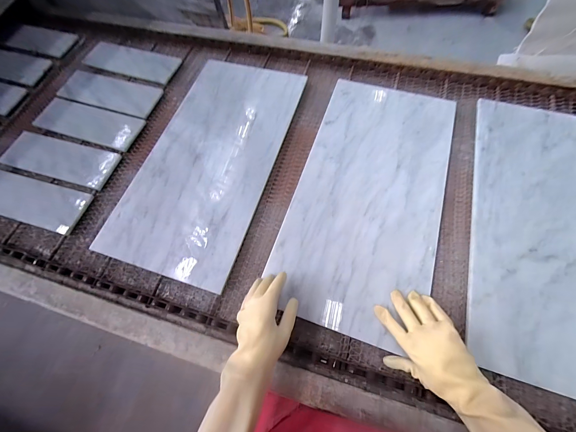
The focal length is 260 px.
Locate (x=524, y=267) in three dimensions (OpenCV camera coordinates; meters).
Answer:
(0.454, 0.099, 0.495)

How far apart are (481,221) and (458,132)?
26.7cm

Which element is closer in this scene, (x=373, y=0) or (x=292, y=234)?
(x=292, y=234)

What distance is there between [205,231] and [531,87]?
93.2cm

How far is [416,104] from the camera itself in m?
0.672

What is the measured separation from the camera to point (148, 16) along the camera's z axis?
37.31 inches

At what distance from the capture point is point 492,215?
1.773ft

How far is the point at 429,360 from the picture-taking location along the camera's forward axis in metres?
0.392

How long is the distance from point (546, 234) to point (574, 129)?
32.4 cm

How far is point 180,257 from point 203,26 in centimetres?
80.2

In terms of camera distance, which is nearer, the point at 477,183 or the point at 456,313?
the point at 456,313

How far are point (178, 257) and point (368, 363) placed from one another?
411 millimetres

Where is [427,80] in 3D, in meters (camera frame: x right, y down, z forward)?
(0.395, -0.384, 0.729)

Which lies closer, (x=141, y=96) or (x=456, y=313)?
(x=456, y=313)

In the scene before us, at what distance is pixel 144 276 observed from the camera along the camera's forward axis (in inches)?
20.69

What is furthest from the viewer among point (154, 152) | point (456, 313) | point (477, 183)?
point (154, 152)

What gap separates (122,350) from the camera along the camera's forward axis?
1.177 metres

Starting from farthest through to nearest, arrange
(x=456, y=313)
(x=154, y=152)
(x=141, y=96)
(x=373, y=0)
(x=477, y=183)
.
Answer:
(x=373, y=0) > (x=141, y=96) > (x=154, y=152) > (x=477, y=183) > (x=456, y=313)

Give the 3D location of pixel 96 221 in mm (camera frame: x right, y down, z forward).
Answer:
(-429, 11, 577)

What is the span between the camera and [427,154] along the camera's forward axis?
611 millimetres

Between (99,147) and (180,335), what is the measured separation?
20.85 inches

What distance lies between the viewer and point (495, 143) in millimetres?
615

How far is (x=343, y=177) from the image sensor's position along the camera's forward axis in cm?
58.8
